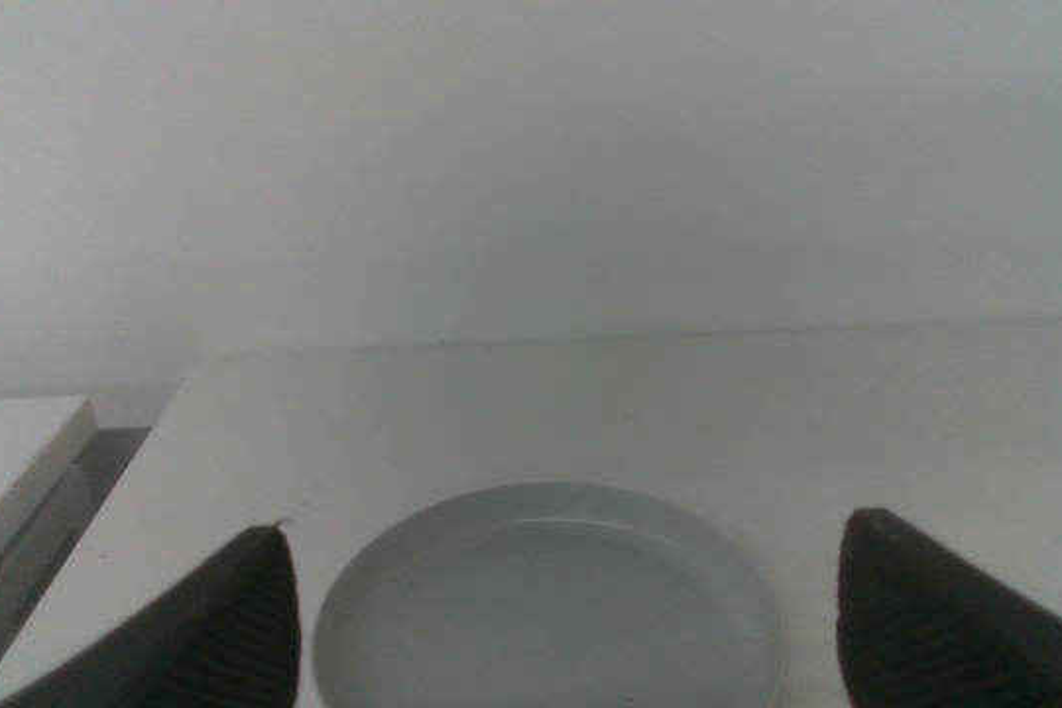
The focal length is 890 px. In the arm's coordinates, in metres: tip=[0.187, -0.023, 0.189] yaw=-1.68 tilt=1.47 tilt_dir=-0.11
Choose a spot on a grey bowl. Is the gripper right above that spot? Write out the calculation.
Grey bowl: at (547, 620)
Going straight down, the gripper lands: below the picture
Offset right in the picture ≈ 0.005 m
Offset up in the picture ≈ 0.205 m
Picture right, in the arm's axes = (cos(yaw), sin(yaw)) = (cos(-1.68), sin(-1.68)) = (-0.109, -0.994)
Picture up, in the arm's axes = (-sin(yaw), cos(yaw)) = (0.994, -0.109)
Move = offset right × picture right + offset up × picture up = 0.005 × (-0.109, -0.994) + 0.205 × (0.994, -0.109) = (0.203, -0.027) m
Goal = tip + move = (0.187, -0.023) + (0.203, -0.027) = (0.390, -0.050) m
Distance to move = √(0.203² + (-0.027)²) = 0.205 m
Lined up (within 0.02 m)? 0.205 ≥ 0.02, so no
